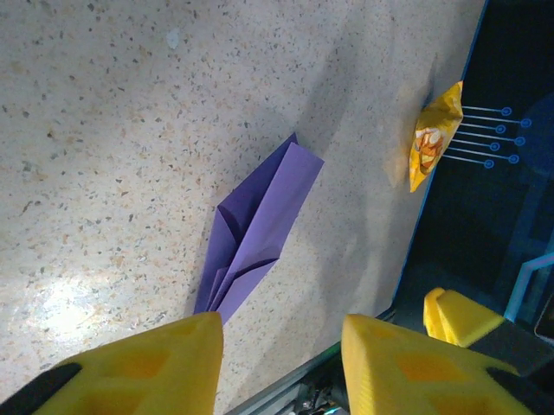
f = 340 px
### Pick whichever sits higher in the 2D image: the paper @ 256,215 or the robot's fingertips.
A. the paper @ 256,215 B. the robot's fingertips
A

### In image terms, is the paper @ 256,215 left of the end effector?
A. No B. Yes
B

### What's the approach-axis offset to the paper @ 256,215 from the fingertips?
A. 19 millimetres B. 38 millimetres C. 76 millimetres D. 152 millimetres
D

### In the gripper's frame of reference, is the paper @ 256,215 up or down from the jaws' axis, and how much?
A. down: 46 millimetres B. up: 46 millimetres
A

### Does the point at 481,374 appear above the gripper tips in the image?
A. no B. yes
A

